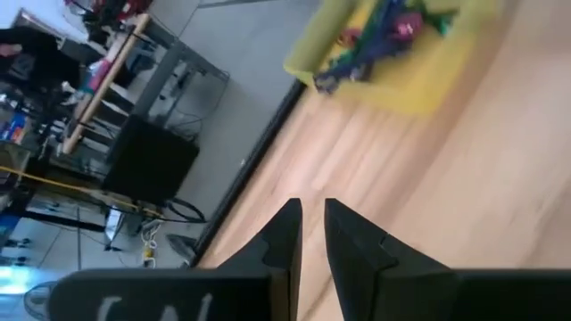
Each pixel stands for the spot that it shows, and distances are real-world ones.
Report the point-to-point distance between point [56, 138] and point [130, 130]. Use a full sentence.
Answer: Going straight from point [56, 138] to point [130, 130] covers 0.72 m.
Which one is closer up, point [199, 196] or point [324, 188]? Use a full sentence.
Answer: Weighing point [199, 196] against point [324, 188] for camera distance, the nearer is point [324, 188].
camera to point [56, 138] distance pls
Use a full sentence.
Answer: From the viewpoint of this photo, point [56, 138] is 2.38 m away.
